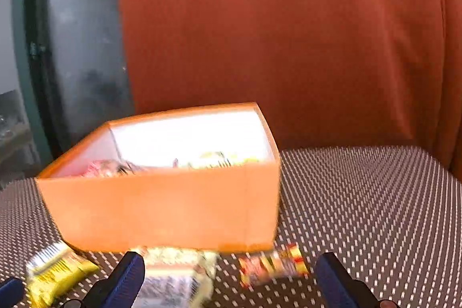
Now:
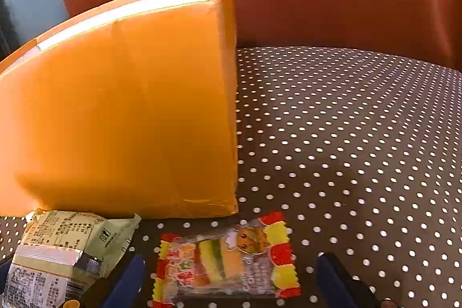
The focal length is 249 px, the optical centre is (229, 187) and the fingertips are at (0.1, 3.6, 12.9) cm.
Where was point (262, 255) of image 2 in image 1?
[290, 258]
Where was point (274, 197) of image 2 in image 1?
[295, 237]
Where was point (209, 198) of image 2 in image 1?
[258, 238]
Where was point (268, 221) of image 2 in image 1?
[291, 246]
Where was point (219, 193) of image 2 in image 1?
[265, 235]
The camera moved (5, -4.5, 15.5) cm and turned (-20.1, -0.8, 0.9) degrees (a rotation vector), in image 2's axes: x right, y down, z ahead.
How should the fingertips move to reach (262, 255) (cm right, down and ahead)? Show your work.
Match in image 1: (290, 258)
Lens distortion: too large to triangulate
Depth ≈ 11.3 cm
Right of the camera ≈ 1.6 cm
Down from the camera ≈ 3.2 cm
Offset = (right, down, depth) - fingertips = (1.6, 3.2, 11.3) - (0.1, 3.6, 12.9) = (1.5, -0.4, -1.6) cm
Is that point where the fingertips would close? yes
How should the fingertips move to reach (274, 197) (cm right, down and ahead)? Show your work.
Match in image 1: (295, 237)
Lens distortion: too large to triangulate
Depth ≈ 14.9 cm
Right of the camera = (x - centre x) * depth / focal length = (274 - 229) * 14.9 / 249 = 2.7 cm
Down from the camera = (y - centre y) * depth / focal length = (197 - 187) * 14.9 / 249 = 0.6 cm
Offset = (right, down, depth) - fingertips = (2.7, 0.6, 14.9) - (0.1, 3.6, 12.9) = (2.6, -3.0, 2.0) cm
Is that point where the fingertips would close? no
